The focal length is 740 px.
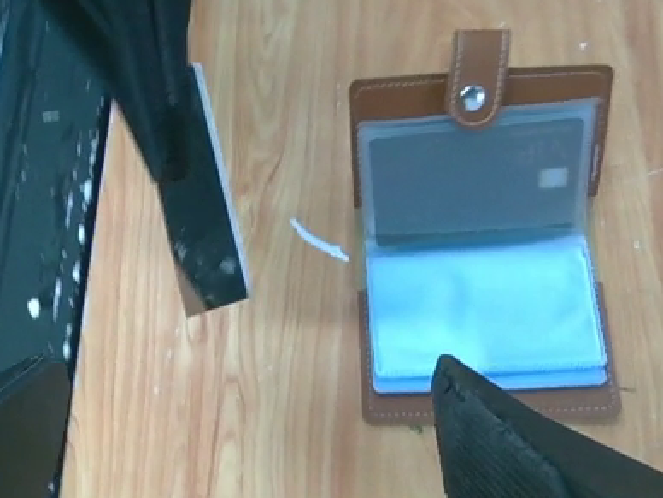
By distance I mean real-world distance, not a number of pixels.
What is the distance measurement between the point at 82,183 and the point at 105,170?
1.3 centimetres

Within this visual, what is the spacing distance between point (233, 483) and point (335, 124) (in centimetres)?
17.7

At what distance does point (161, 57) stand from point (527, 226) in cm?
19.0

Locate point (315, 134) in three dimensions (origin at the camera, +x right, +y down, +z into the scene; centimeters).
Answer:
(-0.9, -5.6, 36.4)

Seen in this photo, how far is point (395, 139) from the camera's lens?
0.999 feet

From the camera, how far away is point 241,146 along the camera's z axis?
36.5 centimetres

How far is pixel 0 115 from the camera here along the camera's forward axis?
0.379 meters

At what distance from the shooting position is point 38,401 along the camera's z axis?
12.7 centimetres

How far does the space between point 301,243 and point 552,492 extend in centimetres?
26.5

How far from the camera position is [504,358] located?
311mm

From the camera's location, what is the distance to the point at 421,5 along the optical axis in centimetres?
38.6

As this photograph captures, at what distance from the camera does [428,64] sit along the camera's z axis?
37.4cm

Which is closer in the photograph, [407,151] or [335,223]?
[407,151]

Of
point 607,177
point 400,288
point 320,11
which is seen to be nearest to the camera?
point 400,288

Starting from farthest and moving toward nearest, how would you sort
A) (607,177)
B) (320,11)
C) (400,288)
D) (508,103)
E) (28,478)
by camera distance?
(320,11), (607,177), (400,288), (508,103), (28,478)

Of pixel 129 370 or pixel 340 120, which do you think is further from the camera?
pixel 340 120

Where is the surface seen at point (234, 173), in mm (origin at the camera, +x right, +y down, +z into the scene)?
(-48, -37, 360)

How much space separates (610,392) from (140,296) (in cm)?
20.9

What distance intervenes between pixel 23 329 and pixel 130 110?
184 millimetres

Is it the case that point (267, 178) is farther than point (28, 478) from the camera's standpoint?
Yes

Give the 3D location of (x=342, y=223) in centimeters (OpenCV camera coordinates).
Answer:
(0.4, -1.2, 34.7)

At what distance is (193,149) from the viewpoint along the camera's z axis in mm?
202

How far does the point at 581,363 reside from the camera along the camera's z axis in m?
0.308
